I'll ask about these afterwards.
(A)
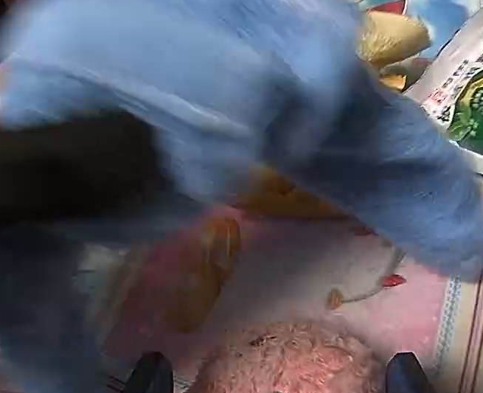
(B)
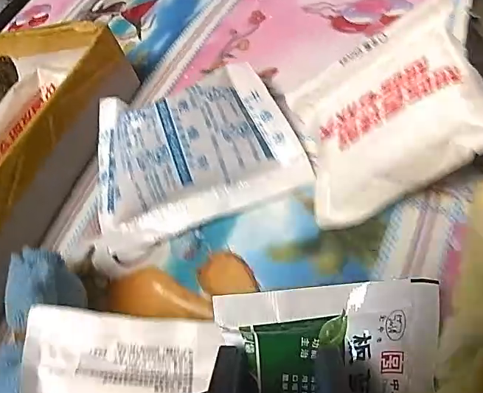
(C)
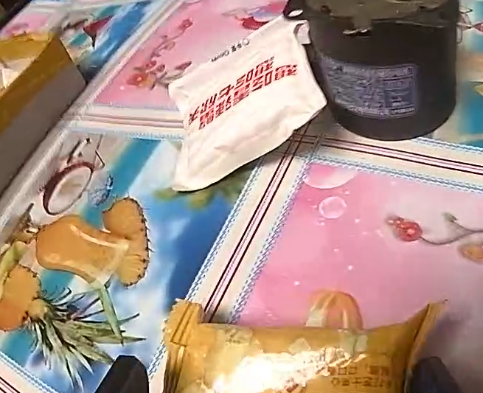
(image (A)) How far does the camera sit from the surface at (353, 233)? 6.7 in
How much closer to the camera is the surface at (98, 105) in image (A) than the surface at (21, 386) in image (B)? 1.7 in
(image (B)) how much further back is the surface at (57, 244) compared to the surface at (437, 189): 1.7 in
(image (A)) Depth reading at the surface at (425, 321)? 5.4 in
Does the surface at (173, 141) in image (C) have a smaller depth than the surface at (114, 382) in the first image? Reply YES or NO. NO
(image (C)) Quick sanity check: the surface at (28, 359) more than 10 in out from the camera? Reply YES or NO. NO
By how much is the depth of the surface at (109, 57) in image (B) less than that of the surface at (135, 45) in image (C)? 3.1 in
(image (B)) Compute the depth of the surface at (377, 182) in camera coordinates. 5.7 in
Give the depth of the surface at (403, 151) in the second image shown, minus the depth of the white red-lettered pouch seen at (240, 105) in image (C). -1.7 in
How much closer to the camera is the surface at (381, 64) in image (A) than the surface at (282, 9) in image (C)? 3.1 in
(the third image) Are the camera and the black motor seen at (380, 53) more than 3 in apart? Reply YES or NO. YES
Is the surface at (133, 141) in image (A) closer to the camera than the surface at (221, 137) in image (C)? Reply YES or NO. YES
